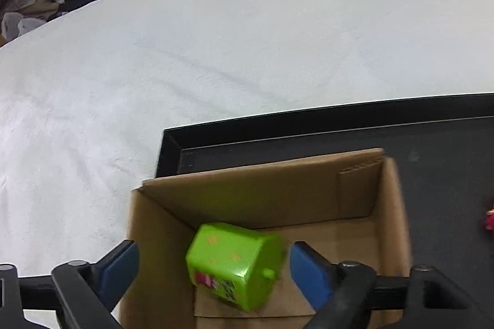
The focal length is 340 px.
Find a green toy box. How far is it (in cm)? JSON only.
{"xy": [234, 266], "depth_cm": 19.7}
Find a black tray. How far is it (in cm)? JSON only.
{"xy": [445, 143], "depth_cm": 23.1}
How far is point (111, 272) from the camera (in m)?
0.104
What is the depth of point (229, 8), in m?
0.398
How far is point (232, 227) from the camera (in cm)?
21.3
